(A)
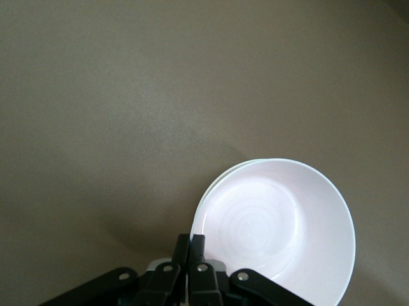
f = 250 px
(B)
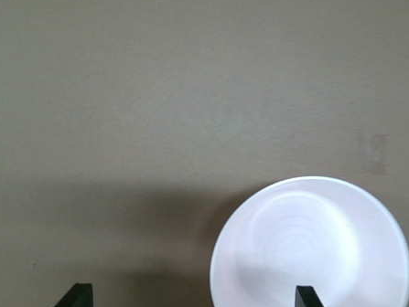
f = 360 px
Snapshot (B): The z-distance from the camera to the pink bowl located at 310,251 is 0.246 m.
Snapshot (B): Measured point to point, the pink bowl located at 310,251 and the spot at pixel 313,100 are 0.107 m apart.
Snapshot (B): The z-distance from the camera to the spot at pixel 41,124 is 0.250 m.
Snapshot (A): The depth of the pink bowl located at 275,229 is 0.210 m.
